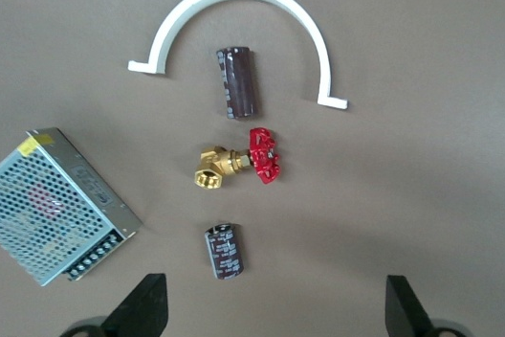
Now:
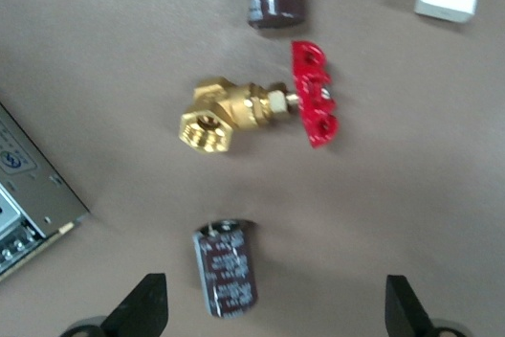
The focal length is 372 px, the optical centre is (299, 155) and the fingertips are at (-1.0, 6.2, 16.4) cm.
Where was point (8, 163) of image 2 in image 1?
[101, 200]
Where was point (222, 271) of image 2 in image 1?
[221, 253]
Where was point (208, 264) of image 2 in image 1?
[214, 249]
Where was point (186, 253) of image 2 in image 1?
[202, 244]
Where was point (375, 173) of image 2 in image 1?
[306, 193]
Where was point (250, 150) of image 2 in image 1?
[233, 184]
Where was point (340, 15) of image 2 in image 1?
[279, 106]
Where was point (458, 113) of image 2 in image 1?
[350, 155]
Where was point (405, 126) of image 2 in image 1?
[321, 165]
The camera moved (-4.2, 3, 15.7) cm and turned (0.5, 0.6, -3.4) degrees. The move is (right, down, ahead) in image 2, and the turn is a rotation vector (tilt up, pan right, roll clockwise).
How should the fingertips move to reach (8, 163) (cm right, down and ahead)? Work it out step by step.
Same point in image 1: (101, 200)
Lens distortion: small
With the camera's turn undone = (101, 200) rotated by (-0.5, -0.6, 3.4) degrees = (93, 192)
Shift in x = 93 - 8 = 85 px
Pixels from centre = 93 - 299 = -206 px
Depth = (focal length * move right - pixels from centre * move ahead) / shift = (372 * (-4.2) - (-206) * 15.7) / 85 = (-1562.4 - (-3234.2)) / 85 = 1671.8 / 85 = 19.7 cm
Right of the camera ~ -15.7 cm
Down from the camera ~ 0.4 cm
Offset = (right, down, depth) - fingertips = (-15.7, 0.4, 19.7) - (-1.0, 6.2, 16.4) = (-14.7, -5.8, 3.3) cm
Between the fingers? no
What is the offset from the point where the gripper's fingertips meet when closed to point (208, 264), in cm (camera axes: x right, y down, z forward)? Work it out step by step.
Same point in image 1: (214, 249)
Lens distortion: small
With the camera's turn undone = (214, 249) rotated by (-0.5, -0.6, 3.4) degrees = (204, 247)
Shift in y = 247 - 264 = -17 px
Pixels from centre = 247 - 155 = 92 px
Depth = (focal length * move down - pixels from centre * move ahead) / shift = (372 * 3 - 92 * 15.7) / (-17) = (1116 - 1444.4) / (-17) = -328.4 / (-17) = 19.3 cm
Right of the camera = (x - centre x) * depth / focal length = (208 - 299) * 19.3 / 372 = -4.7 cm
Down from the camera = (y - centre y) * depth / focal length = (264 - 155) * 19.3 / 372 = 5.7 cm
Offset = (right, down, depth) - fingertips = (-4.7, 5.7, 19.3) - (-1.0, 6.2, 16.4) = (-3.7, -0.5, 2.9) cm
Between the fingers? no
